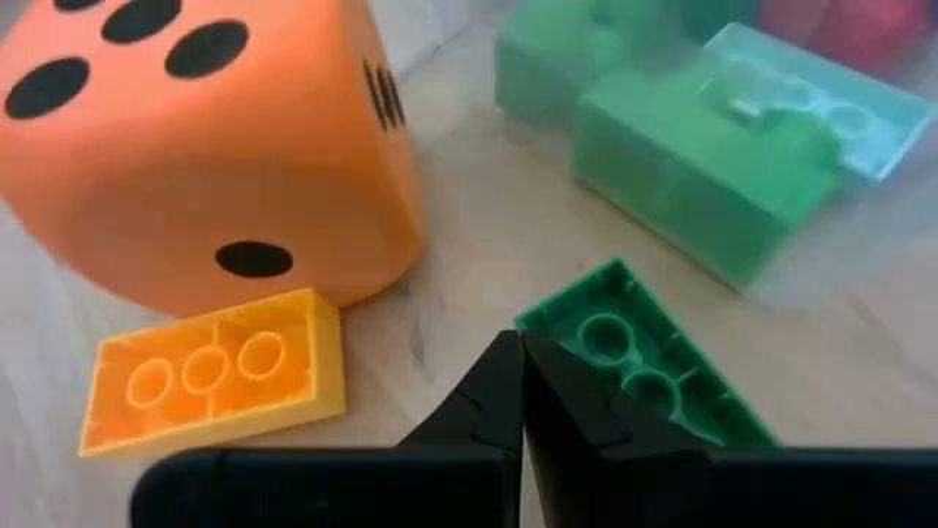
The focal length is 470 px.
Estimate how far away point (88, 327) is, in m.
0.165
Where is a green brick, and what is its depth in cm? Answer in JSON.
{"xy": [645, 368], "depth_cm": 11.1}
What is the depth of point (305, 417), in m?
0.126
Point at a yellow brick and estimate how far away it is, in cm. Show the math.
Location: (213, 373)
Opposite edges: (88, 405), (342, 347)
Apparent span = √((342 − 88)² + (405 − 347)²) = 261 px
Physical span ≈ 6.7 cm
Distance from the camera = focal length × physical span ÷ apparent span = 470 × 6.7 ÷ 261 = 12.1 cm
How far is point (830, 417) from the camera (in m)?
0.116
